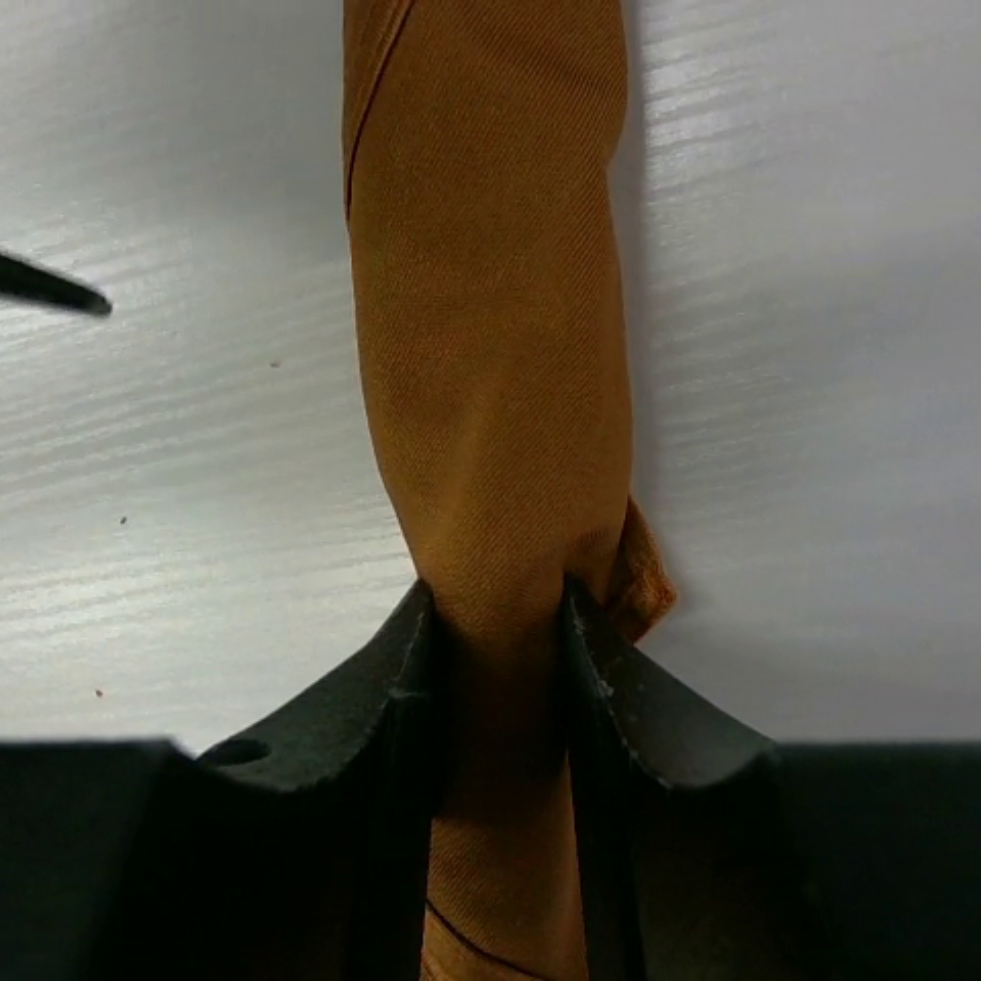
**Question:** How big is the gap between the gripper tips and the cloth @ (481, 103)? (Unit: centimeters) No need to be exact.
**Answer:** 8

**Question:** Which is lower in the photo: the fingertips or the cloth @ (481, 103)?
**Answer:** the fingertips

